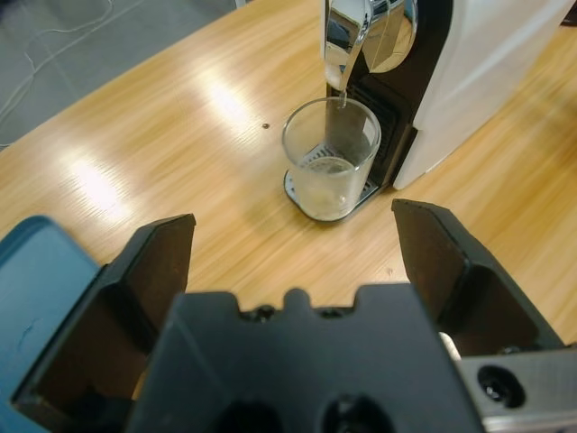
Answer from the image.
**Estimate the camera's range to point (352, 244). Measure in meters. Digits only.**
0.275

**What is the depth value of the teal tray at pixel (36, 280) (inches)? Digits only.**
11.2

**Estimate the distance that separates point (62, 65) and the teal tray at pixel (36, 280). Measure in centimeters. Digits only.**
220.0

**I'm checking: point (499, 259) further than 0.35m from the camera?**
no

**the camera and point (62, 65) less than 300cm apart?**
yes

